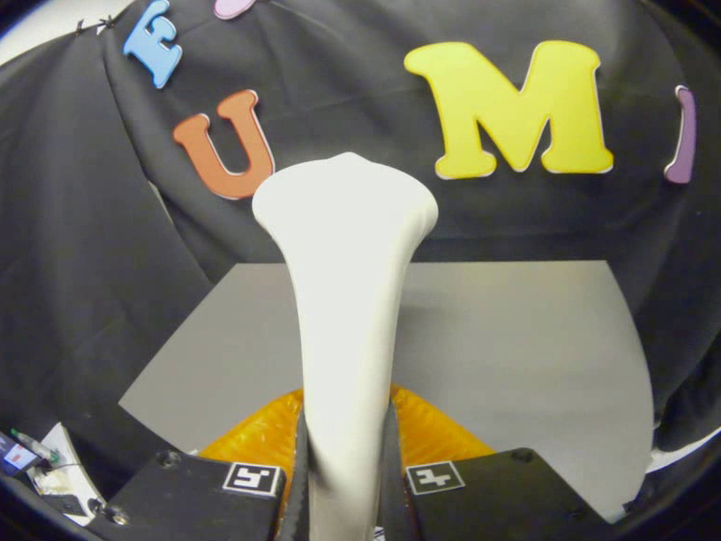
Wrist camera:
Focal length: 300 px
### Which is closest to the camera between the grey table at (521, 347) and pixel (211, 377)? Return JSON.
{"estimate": "grey table at (521, 347)"}

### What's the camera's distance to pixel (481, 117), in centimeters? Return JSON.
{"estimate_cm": 45.5}

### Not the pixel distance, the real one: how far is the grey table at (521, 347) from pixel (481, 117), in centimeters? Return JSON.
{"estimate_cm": 46.6}

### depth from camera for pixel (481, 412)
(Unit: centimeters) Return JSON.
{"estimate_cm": 18.8}

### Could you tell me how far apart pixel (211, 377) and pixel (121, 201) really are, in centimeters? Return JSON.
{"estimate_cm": 72.4}

